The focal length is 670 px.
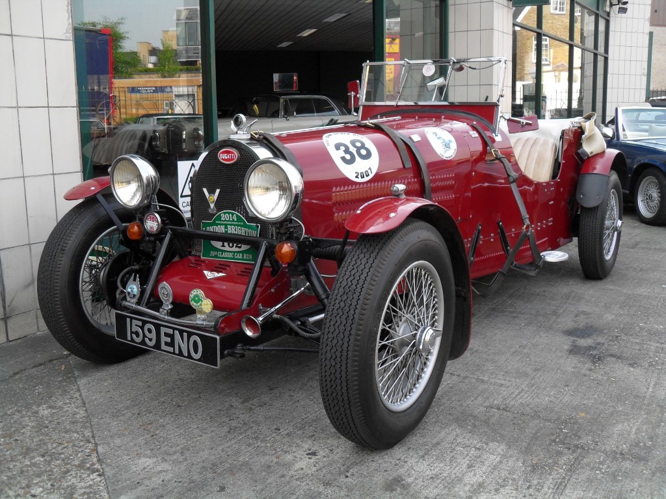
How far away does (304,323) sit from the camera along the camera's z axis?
3156mm

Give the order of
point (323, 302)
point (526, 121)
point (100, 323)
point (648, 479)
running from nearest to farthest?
point (648, 479), point (323, 302), point (100, 323), point (526, 121)

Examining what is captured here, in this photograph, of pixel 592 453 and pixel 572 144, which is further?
pixel 572 144

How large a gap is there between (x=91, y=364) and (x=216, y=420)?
44.5 inches

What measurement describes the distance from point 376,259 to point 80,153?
276cm

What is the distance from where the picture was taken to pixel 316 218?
3443 mm

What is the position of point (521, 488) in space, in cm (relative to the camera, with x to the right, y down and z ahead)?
(72, 91, 254)

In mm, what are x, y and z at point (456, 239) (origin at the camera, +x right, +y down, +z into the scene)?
(596, -49, 3229)

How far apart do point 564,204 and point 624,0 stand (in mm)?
12427

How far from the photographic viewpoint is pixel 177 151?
5.76m

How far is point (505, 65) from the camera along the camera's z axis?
493cm

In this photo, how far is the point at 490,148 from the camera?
439 centimetres

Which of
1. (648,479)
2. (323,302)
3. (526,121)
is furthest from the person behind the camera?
(526,121)

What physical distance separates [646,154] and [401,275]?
6.62 m

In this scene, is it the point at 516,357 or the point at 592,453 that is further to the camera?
the point at 516,357

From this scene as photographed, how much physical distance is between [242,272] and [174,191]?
2618 mm

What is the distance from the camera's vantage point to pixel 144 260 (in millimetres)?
3695

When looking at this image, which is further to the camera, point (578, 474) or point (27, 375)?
point (27, 375)

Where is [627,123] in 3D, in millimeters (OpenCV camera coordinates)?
(3989, -1706, 9055)

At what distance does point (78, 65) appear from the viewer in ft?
15.8

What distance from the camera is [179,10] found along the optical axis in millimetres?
5730

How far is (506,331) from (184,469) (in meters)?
2.43

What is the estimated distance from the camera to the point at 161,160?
5.65 metres
